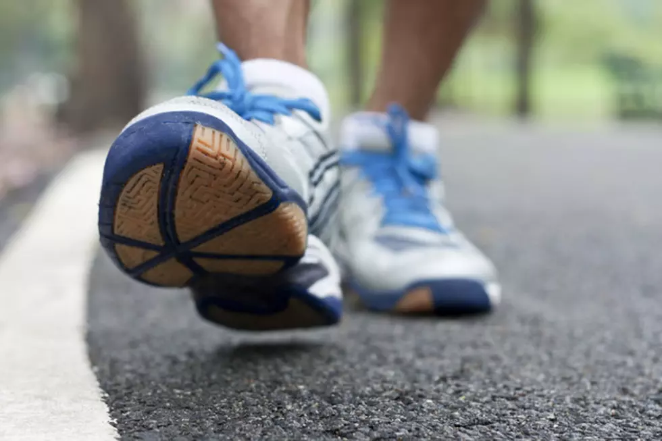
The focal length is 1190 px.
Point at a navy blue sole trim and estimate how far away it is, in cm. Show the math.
Position in the image: (173, 158)
Opposite edges: (103, 180), (303, 200)
Span in pixels = √((303 − 103)² + (200 − 180)²) = 201 px
Real span ≈ 10.8 cm
Distance from the camera = focal length × real span / span in pixels = 1190 × 10.8 / 201 = 63.9 cm
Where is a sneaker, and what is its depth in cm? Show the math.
Position in the image: (222, 177)
Opposite edges: (115, 261), (327, 98)
Span in pixels = √((327 − 115)² + (261 − 98)²) = 267 px
Real span ≈ 14.8 cm
Distance from the camera = focal length × real span / span in pixels = 1190 × 14.8 / 267 = 66.0 cm
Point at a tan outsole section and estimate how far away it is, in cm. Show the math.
Position in the image: (215, 185)
Opposite edges: (190, 239), (230, 138)
Span in pixels = √((230 − 190)² + (239 − 138)²) = 109 px
Real span ≈ 5.8 cm
Distance from the camera = focal length × real span / span in pixels = 1190 × 5.8 / 109 = 63.3 cm
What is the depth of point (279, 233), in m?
0.660
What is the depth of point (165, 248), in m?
0.667
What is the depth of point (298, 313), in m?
0.739
